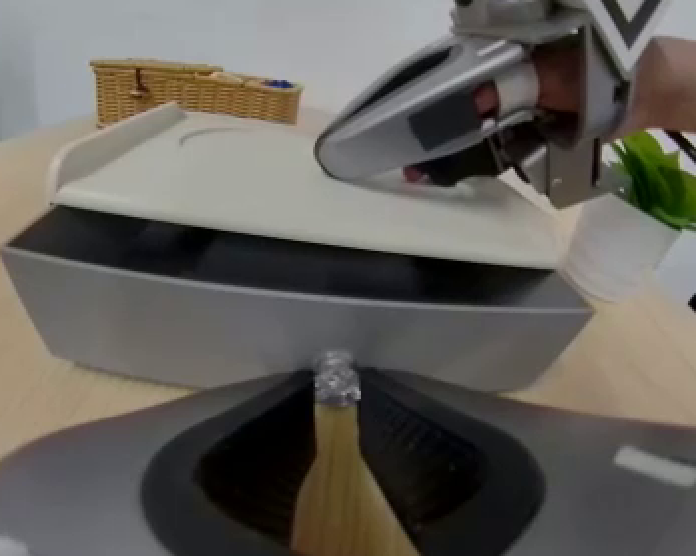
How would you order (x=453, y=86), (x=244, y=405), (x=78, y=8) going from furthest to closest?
(x=78, y=8), (x=453, y=86), (x=244, y=405)

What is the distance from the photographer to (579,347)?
0.204 meters

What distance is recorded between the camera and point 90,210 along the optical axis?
0.093 meters

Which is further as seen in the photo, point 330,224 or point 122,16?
point 122,16

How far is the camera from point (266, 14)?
62.0 centimetres

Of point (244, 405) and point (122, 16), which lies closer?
point (244, 405)

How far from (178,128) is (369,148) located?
12.9 cm

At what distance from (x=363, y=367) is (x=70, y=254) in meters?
0.119

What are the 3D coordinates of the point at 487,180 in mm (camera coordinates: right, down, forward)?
(101, -67, 198)

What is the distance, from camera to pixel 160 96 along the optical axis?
0.308 m

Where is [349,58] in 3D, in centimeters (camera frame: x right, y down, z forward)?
(1.4, -59.8, 69.0)

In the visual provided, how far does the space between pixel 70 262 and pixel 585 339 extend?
1.051ft

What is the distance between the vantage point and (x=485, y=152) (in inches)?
7.03

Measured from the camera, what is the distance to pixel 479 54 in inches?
4.01

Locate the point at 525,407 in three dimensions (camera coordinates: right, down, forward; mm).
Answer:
(46, 35, 73)

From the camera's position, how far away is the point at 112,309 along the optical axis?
9.6cm

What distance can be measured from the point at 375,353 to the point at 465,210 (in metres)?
0.093

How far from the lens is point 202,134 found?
161 mm

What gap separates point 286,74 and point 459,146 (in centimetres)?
82.9

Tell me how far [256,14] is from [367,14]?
0.318 m

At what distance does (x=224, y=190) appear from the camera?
0.370ft

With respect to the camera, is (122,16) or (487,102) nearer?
(487,102)

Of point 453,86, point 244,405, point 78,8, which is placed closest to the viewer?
point 244,405
